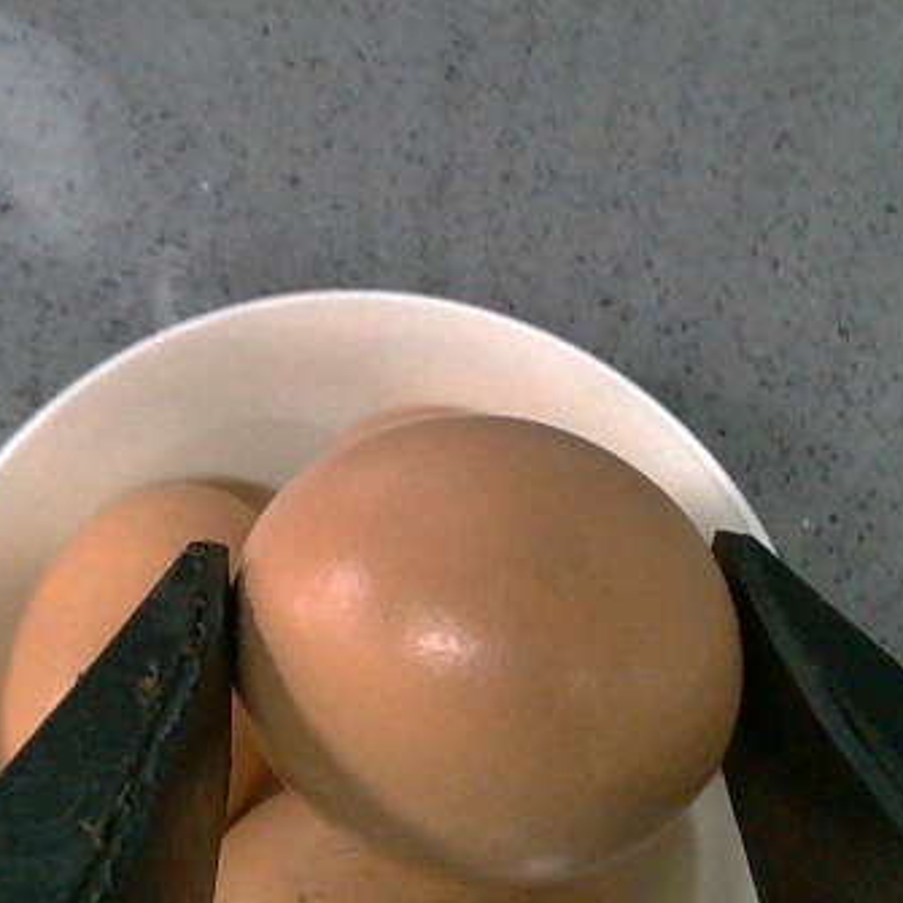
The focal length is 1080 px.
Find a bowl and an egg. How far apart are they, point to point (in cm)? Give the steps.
Bowl: pixel (235, 394), depth ≈ 16.9 cm
Egg: pixel (494, 645), depth ≈ 8.0 cm
Gap across the image ≈ 3.3 cm
Depth gap = 16.9 - 8.0 = 8.9 cm
Straight-line distance = √(gap across the image² + depth gap²) = √(3.3² + 8.9²) = 9.5 cm
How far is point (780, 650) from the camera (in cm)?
8.1
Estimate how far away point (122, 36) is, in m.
0.283
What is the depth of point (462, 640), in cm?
8.1
